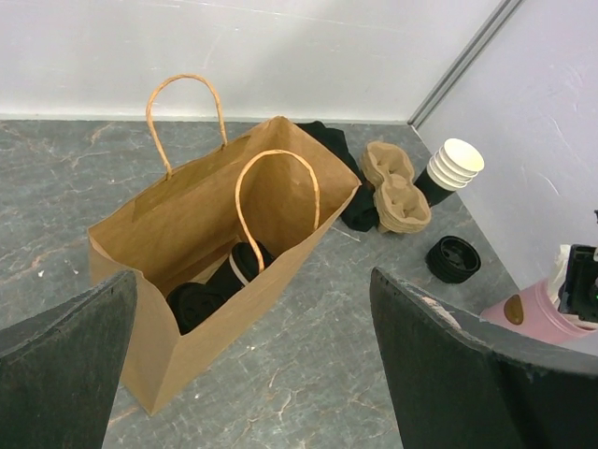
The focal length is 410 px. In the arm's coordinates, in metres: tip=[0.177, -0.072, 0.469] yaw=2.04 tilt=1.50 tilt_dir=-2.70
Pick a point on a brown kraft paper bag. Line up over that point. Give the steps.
Brown kraft paper bag: pixel (172, 233)
Going straight down, the gripper lands at: (155, 444)
Error right in the picture ~ -0.020 m (measured in the arm's xy plane; from this camera angle, the point appears right of the landing spot)
Error up in the picture ~ 0.195 m
Picture right, in the arm's axes = (cos(yaw), sin(yaw)) = (cos(2.04), sin(2.04)) = (-0.452, 0.892)
Picture up, in the arm's axes = (-sin(yaw), cos(yaw)) = (-0.892, -0.452)
Move = error right * picture right + error up * picture up = -0.020 * (-0.452, 0.892) + 0.195 * (-0.892, -0.452) = (-0.165, -0.106) m
Target = tip + move = (0.177, -0.072) + (-0.165, -0.106) = (0.012, -0.178) m
Length of the move = sqrt((-0.165)**2 + (-0.106)**2) = 0.196 m
Lined up already (within 0.02 m)? 0.196 >= 0.02, so no
